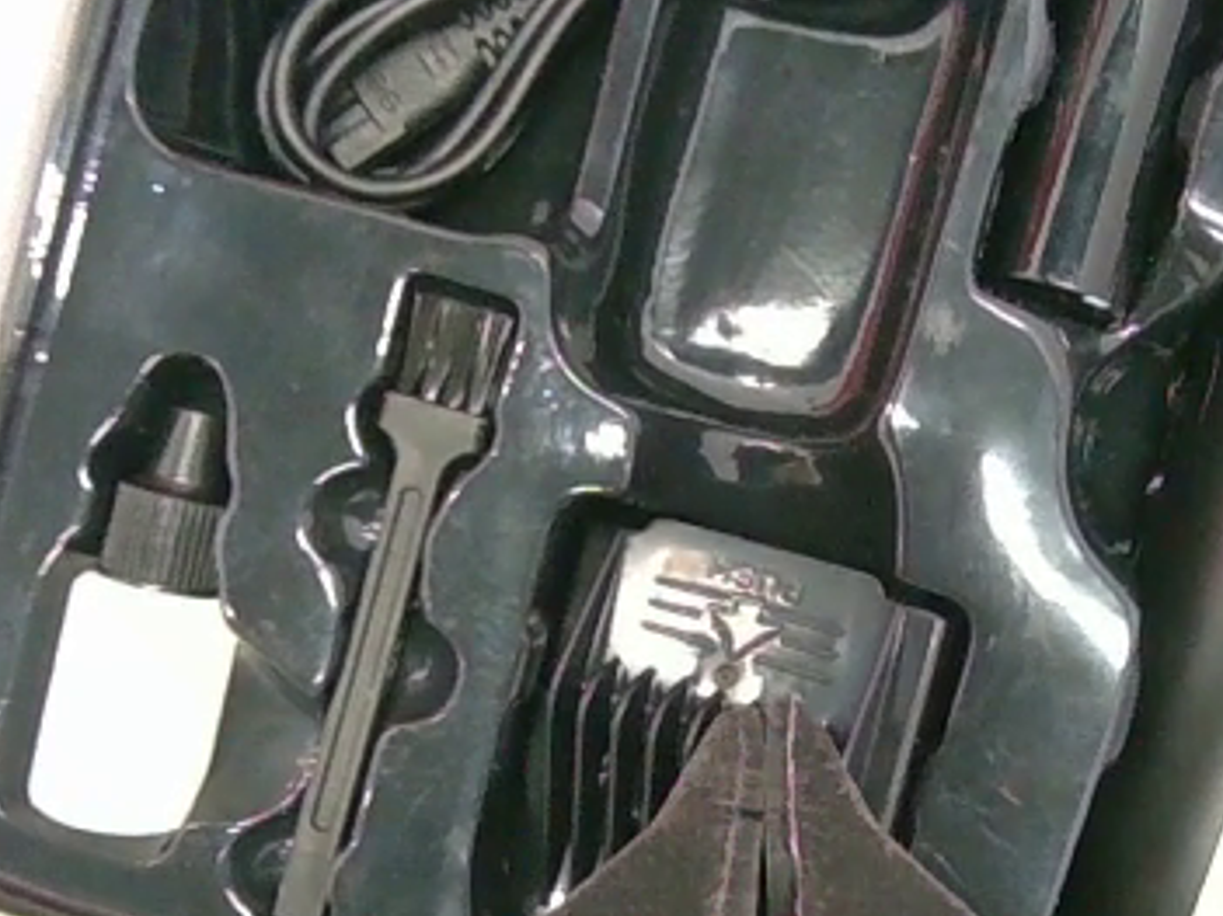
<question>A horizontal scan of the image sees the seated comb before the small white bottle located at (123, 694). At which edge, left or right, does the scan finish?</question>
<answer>left</answer>
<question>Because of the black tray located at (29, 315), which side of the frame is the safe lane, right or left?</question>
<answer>right</answer>
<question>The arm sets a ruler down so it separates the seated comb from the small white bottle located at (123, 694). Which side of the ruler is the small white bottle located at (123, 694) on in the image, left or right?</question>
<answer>left</answer>
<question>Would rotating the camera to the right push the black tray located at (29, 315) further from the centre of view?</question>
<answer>yes</answer>
